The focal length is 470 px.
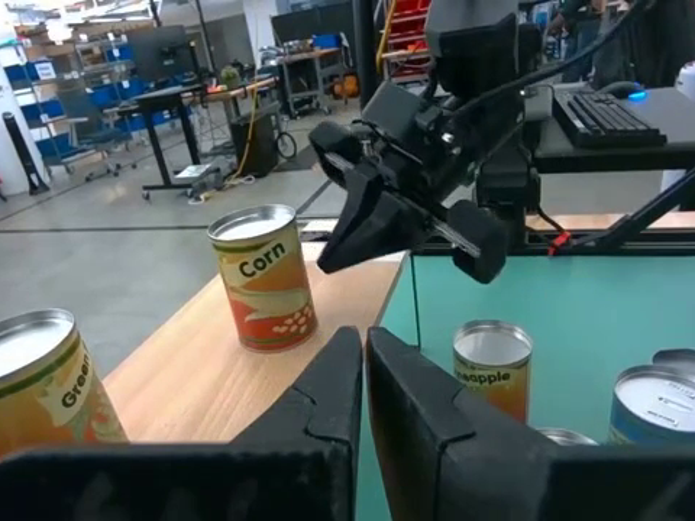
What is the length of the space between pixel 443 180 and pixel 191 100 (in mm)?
4462

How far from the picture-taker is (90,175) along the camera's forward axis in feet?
17.01

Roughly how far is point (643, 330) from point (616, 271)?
0.14m

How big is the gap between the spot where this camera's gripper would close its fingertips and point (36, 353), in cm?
20.2

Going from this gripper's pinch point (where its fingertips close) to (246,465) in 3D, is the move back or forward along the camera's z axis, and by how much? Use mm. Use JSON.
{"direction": "back", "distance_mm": 75}

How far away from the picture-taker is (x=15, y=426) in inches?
8.19

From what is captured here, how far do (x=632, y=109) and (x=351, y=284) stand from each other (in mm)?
1137

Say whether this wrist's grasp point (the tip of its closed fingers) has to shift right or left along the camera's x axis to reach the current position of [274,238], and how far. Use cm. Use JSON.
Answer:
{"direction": "left", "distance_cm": 5.7}

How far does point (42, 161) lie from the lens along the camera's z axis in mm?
4965

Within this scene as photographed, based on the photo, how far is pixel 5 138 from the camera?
475.0 centimetres

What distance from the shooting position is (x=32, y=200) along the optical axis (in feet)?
15.99

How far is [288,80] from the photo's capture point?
17.974 ft

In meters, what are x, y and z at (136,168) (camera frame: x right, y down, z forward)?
(-2.401, -1.046, 5.200)

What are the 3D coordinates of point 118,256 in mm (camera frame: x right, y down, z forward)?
(-1611, -25, 3191)

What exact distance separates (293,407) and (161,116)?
5.47 meters

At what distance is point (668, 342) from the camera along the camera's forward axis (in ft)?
1.73

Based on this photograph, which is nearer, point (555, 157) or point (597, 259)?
point (597, 259)

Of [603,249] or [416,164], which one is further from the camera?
[603,249]

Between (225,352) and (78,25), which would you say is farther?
(78,25)

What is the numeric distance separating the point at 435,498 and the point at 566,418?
0.45 meters

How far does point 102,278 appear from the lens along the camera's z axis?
290.3 centimetres

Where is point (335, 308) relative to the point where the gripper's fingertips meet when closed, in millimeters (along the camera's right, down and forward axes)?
(-15, 22, 298)

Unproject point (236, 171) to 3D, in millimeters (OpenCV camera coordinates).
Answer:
(-1094, -874, 4566)

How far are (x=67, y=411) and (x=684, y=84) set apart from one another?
6.455 feet

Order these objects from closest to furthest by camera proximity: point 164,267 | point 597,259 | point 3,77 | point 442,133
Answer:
1. point 442,133
2. point 597,259
3. point 164,267
4. point 3,77

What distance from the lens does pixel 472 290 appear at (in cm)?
67.9

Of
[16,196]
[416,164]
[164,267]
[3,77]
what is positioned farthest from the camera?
[16,196]
